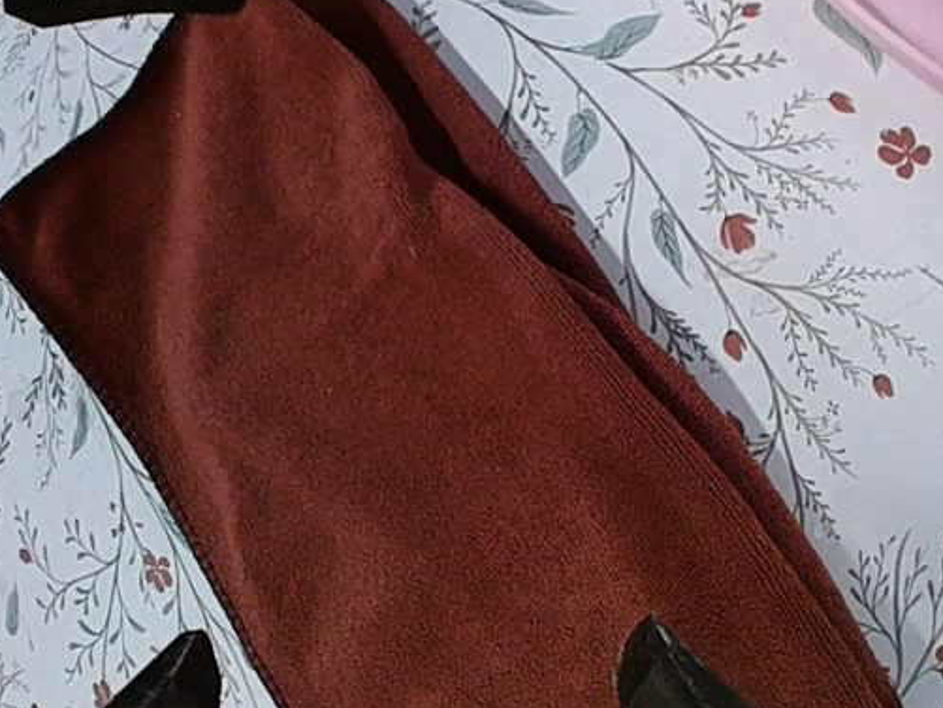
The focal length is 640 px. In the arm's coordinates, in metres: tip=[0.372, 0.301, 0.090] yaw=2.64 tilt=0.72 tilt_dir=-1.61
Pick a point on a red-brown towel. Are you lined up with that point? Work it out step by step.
Red-brown towel: pixel (435, 475)
Going straight down, the gripper lands at: (519, 582)
Gap right in the picture ≈ -0.023 m
Gap up in the picture ≈ 0.029 m
Picture right, in the arm's axes = (cos(yaw), sin(yaw)) = (cos(2.64), sin(2.64)) = (-0.877, 0.481)
Picture up, in the arm's axes = (-sin(yaw), cos(yaw)) = (-0.481, -0.877)
Move = gap right × picture right + gap up × picture up = -0.023 × (-0.877, 0.481) + 0.029 × (-0.481, -0.877) = (0.006, -0.036) m
New position = tip + move = (0.372, 0.301) + (0.006, -0.036) = (0.378, 0.265) m
Length of the move = √(0.006² + (-0.036)²) = 0.036 m
Lined up (within 0.02 m)? 0.036 ≥ 0.02, so no
